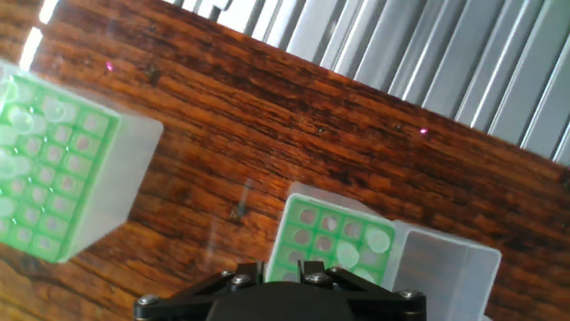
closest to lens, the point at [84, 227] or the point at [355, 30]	the point at [84, 227]
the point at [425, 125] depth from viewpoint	43.9 cm
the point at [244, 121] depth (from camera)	43.9 cm
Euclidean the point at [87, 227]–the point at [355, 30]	32.5 cm
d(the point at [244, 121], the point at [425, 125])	19.7 cm
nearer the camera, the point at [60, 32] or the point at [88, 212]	the point at [88, 212]
